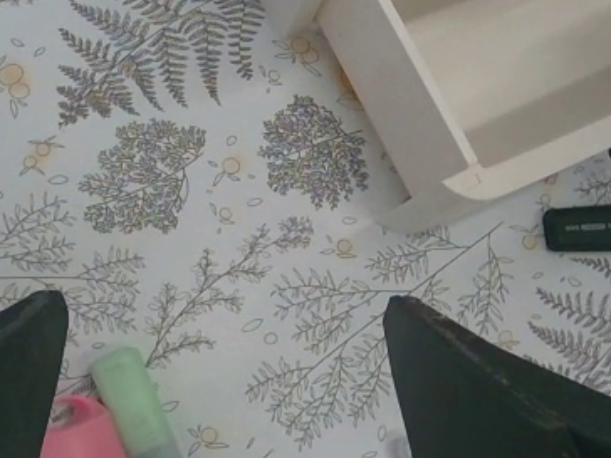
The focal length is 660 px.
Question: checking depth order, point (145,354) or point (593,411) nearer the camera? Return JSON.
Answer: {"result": "point (593,411)"}

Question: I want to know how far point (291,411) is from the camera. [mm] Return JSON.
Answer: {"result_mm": 324}

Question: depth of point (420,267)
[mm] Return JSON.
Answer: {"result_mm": 358}

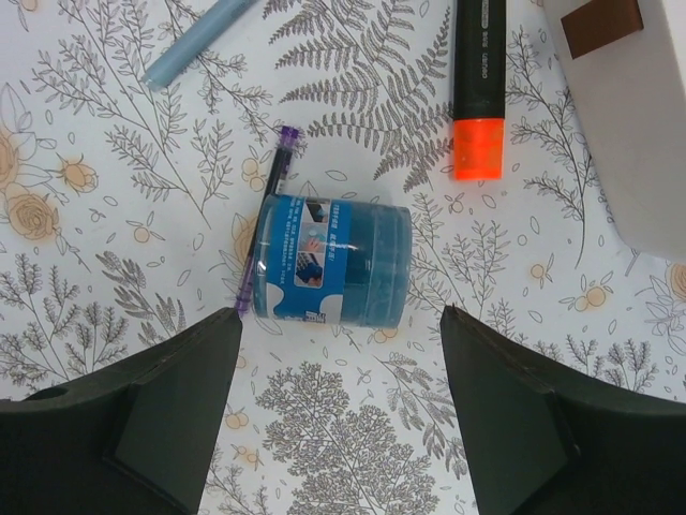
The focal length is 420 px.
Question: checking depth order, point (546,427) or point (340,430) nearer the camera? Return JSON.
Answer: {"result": "point (546,427)"}

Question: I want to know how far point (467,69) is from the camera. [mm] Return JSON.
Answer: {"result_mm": 217}

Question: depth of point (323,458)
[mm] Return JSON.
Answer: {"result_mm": 286}

